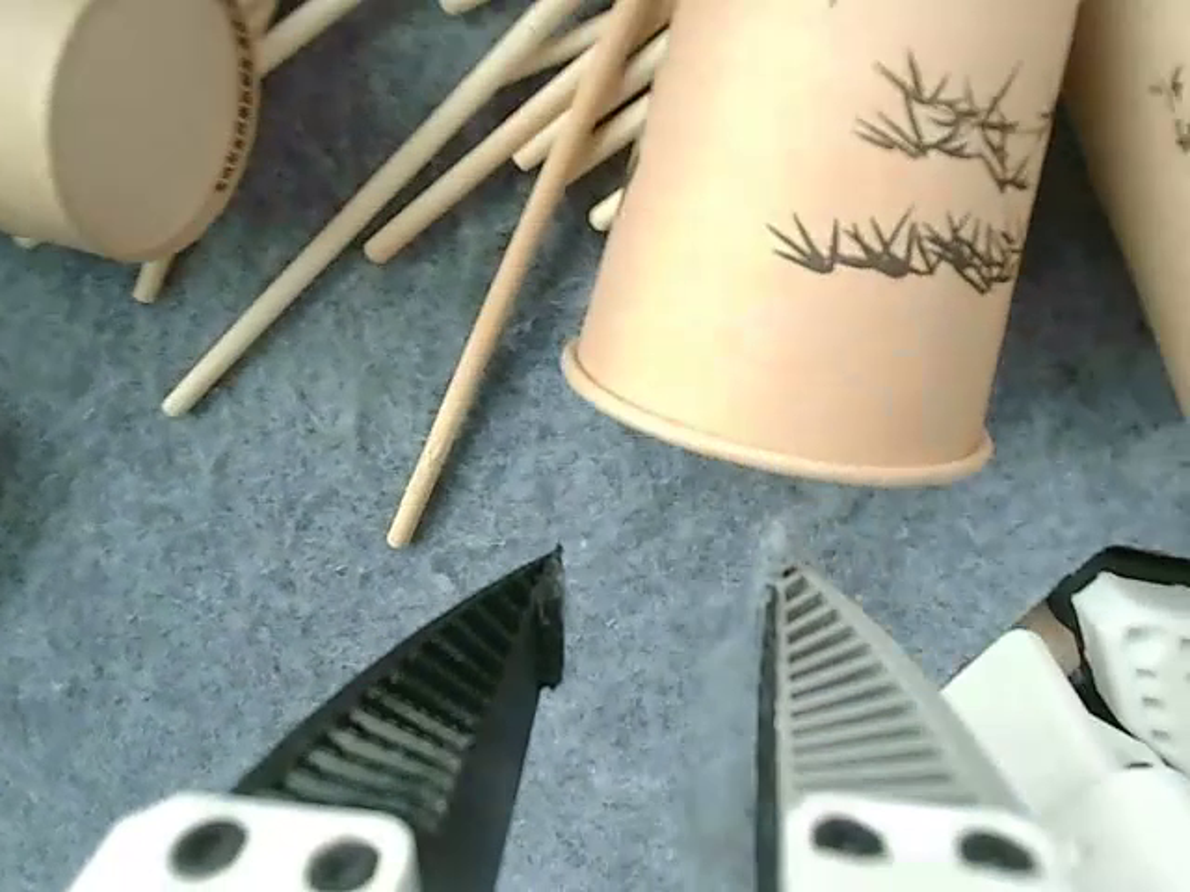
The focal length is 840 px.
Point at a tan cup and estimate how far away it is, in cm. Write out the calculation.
Position in the image: (800, 301)
Edges: (632, 179), (1019, 254)
Size in pixels = sqrt((1019 - 632)^2 + (254 - 179)^2) = 394 px
Physical size ≈ 5.6 cm
Distance = focal length * physical size / size in pixels = 840 * 5.6 / 394 = 11.9 cm
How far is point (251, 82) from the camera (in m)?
0.17
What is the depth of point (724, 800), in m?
0.22
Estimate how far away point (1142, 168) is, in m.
0.12
